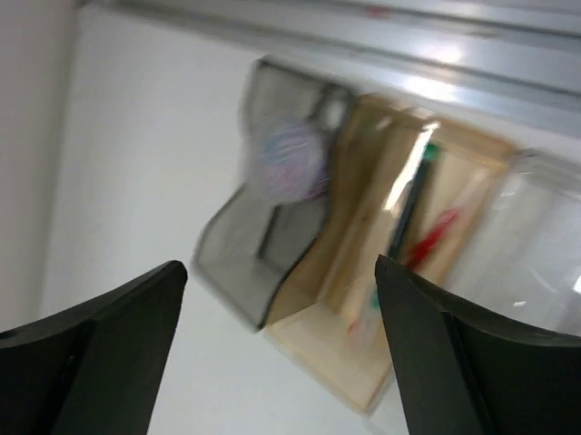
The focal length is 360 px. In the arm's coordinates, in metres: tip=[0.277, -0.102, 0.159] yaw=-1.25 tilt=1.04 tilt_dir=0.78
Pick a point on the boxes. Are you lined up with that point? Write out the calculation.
Boxes: at (332, 349)
Where the gripper would land, going straight down: (388, 249)
Offset right in the image ≈ -0.032 m
Offset up in the image ≈ -0.068 m
Image right, in the arm's axes = (cos(yaw), sin(yaw)) = (cos(-1.25), sin(-1.25)) = (0.315, -0.949)
Image up, in the arm's axes = (-sin(yaw), cos(yaw)) = (0.949, 0.315)
Move = offset right · image right + offset up · image up = -0.032 · (0.315, -0.949) + (-0.068) · (0.949, 0.315) = (-0.075, 0.009) m
Target = tip + move = (0.277, -0.102) + (-0.075, 0.009) = (0.202, -0.093) m
Length of the move = √((-0.075)² + 0.009²) = 0.076 m
Lined up (within 0.02 m)? 0.076 ≥ 0.02, so no
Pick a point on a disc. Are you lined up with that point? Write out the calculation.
Disc: at (290, 161)
Where the gripper would land, going straight down: (388, 249)
Offset right in the image ≈ -0.043 m
Offset up in the image ≈ 0.057 m
Image right, in the arm's axes = (cos(yaw), sin(yaw)) = (cos(-1.25), sin(-1.25)) = (0.315, -0.949)
Image up, in the arm's axes = (-sin(yaw), cos(yaw)) = (0.949, 0.315)
Move = offset right · image right + offset up · image up = -0.043 · (0.315, -0.949) + 0.057 · (0.949, 0.315) = (0.041, 0.059) m
Target = tip + move = (0.277, -0.102) + (0.041, 0.059) = (0.318, -0.043) m
Length of the move = √(0.041² + 0.059²) = 0.072 m
Lined up (within 0.02 m)? 0.072 ≥ 0.02, so no
